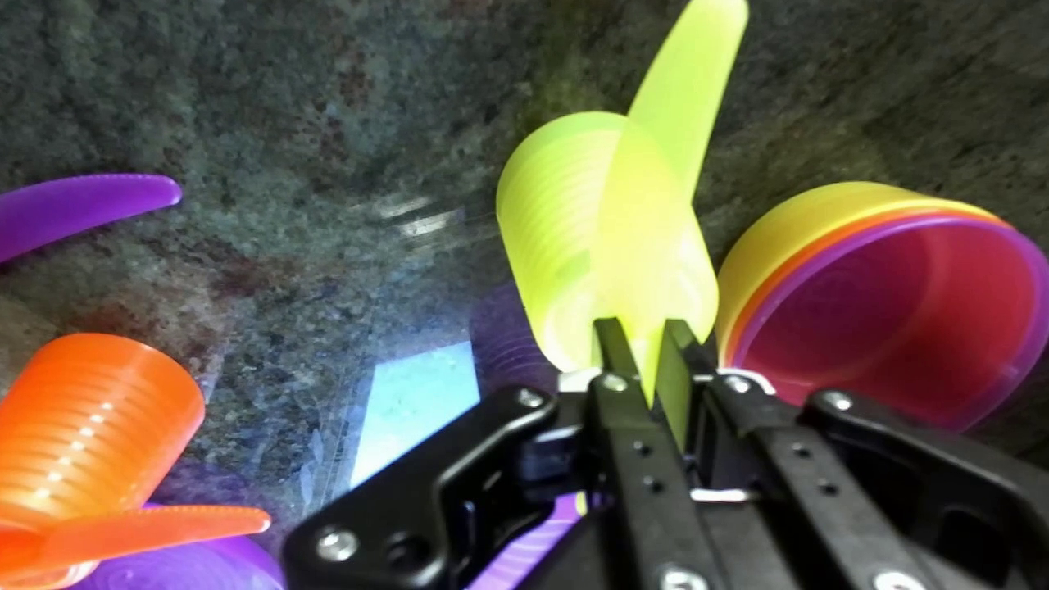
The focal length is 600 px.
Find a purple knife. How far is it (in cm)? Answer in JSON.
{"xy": [56, 207], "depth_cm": 23.2}
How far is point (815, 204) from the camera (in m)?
0.231
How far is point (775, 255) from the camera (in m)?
0.221
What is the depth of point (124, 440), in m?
0.248
